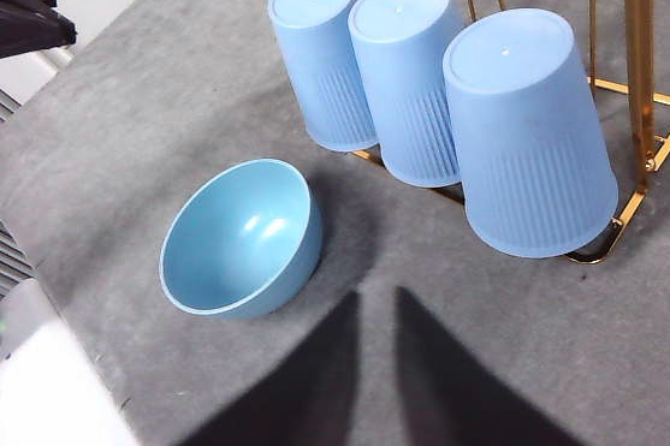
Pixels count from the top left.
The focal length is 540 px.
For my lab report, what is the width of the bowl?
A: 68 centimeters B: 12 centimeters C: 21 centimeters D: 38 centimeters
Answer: B
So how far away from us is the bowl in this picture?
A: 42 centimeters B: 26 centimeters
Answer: A
